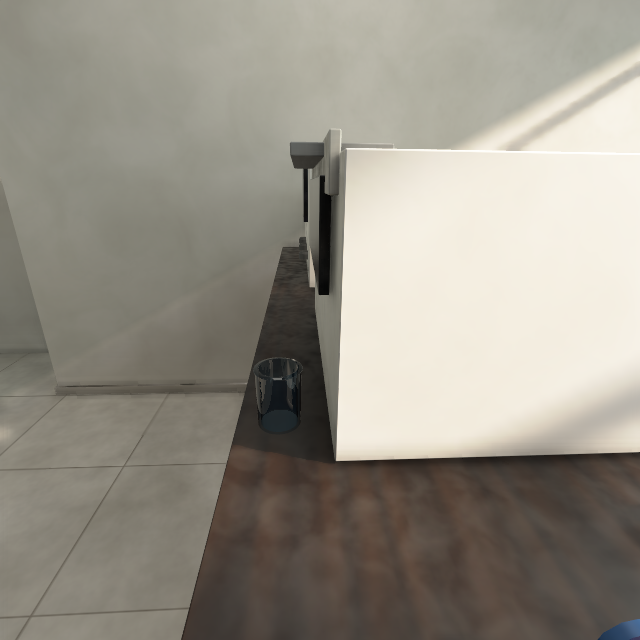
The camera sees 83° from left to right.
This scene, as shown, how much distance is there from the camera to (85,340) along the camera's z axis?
2.07 meters

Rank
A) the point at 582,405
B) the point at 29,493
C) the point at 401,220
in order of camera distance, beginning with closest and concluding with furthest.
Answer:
the point at 401,220
the point at 582,405
the point at 29,493

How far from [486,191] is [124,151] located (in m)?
1.91

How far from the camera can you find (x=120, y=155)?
68.83 inches

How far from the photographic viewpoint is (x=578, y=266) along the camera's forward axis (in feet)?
1.19

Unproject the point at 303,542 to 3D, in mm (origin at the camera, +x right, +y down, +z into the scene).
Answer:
(-15, 209, 341)

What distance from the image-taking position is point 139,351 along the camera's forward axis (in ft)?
6.92

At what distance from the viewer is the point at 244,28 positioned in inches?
63.01

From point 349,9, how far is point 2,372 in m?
2.92

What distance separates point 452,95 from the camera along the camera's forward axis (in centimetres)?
173.6

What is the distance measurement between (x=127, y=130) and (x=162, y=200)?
33.5 cm

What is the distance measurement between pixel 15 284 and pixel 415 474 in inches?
120.40

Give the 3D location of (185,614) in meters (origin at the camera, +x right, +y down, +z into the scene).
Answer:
(-0.396, 0.867, 1.068)

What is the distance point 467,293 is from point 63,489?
180.4 cm

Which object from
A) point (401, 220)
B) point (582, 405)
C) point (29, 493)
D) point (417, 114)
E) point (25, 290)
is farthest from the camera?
point (25, 290)

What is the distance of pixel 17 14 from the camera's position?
1.54 meters

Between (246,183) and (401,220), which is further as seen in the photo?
(246,183)

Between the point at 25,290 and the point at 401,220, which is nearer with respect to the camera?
the point at 401,220

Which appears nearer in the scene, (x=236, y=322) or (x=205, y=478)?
(x=205, y=478)

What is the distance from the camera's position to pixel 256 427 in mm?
500

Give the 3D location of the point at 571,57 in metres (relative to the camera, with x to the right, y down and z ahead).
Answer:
(1.183, -1.235, 1.707)

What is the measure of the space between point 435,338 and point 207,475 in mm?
1492

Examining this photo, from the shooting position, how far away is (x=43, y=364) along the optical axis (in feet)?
8.24
